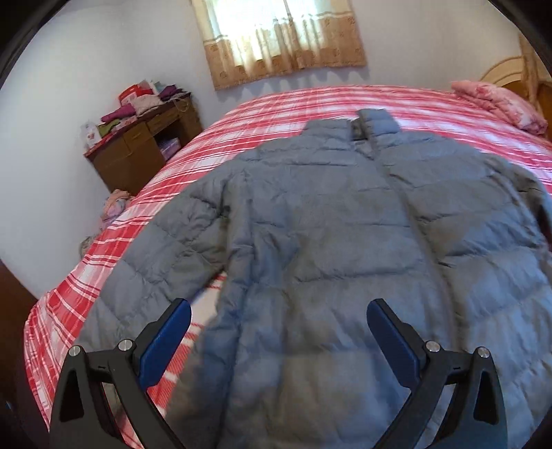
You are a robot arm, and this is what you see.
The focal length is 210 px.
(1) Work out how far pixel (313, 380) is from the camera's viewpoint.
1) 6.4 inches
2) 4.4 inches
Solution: 2
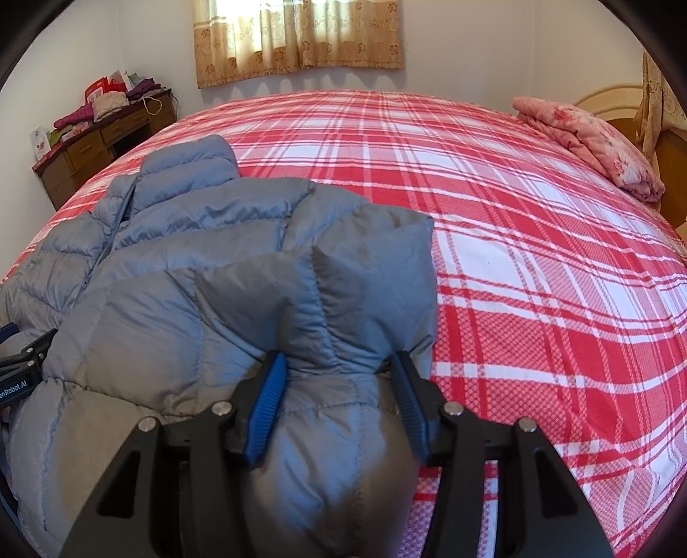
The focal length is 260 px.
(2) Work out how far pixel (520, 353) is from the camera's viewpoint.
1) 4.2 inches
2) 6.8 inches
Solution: 1
